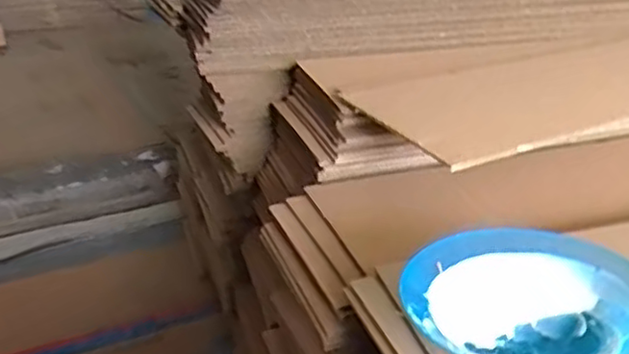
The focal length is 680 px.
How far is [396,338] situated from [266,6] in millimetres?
750

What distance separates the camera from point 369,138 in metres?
0.980

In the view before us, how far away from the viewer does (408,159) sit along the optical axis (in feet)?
3.294

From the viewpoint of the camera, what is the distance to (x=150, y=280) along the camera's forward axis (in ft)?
5.848

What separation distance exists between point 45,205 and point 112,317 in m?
0.572

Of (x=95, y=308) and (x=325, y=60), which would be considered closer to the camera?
(x=325, y=60)

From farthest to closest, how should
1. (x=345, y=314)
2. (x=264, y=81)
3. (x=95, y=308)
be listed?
(x=95, y=308) → (x=264, y=81) → (x=345, y=314)

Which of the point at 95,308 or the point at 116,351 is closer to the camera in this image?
the point at 116,351

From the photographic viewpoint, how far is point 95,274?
1.796 metres

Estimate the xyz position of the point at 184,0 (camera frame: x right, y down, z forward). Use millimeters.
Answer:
(-269, -369, 1455)

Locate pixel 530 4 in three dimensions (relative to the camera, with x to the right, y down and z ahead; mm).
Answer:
(436, -349, 1339)

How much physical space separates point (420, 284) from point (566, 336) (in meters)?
0.131

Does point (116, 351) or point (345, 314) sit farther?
point (116, 351)

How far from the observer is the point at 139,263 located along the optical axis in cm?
181.8

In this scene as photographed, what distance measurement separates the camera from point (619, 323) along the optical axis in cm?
55.0

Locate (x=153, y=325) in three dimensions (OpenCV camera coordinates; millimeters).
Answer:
(-355, 330, 1569)

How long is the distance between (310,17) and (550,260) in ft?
2.379

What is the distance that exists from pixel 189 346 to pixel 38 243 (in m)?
0.660

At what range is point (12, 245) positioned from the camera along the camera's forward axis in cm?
187.9

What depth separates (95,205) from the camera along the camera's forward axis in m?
2.169

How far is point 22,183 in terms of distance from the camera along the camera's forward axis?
2146mm

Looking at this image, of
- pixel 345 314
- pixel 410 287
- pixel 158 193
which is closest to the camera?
pixel 410 287

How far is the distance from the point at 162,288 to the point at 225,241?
0.467 meters
